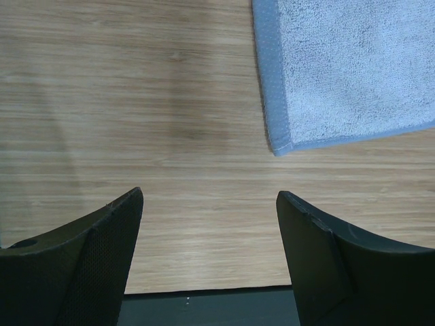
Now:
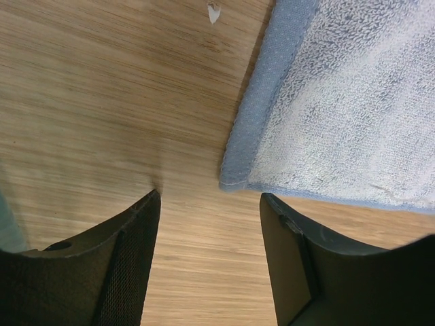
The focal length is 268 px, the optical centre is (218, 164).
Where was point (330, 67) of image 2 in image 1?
out of view
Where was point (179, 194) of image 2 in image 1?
[74, 102]
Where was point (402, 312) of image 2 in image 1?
on the gripper
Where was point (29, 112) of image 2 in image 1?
out of view
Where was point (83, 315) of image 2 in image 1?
on the gripper
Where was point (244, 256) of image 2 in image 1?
[173, 170]
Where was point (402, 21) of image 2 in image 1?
out of view
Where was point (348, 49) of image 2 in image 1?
out of view
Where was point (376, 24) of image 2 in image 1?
out of view
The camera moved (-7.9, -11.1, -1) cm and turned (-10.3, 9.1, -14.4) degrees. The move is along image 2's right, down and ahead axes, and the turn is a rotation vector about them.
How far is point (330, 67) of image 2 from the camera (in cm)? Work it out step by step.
Match in image 1: out of view, so can't triangulate
Estimated depth ~ 12.0 cm
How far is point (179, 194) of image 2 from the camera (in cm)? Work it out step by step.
Match in image 1: (74, 102)
Lens distortion: small
With the camera's turn undone = (74, 102) rotated by (10.3, -9.1, 14.4) degrees = (31, -9)
Shift in y = -9 - 194 = -203 px
Pixels from centre = -9 - 164 = -173 px
Depth = (focal length * move down - pixels from centre * move ahead) / shift = (268 * (-11.1) - (-173) * (-1)) / (-203) = (-2974.8 - 173) / (-203) = -3147.8 / (-203) = 15.5 cm
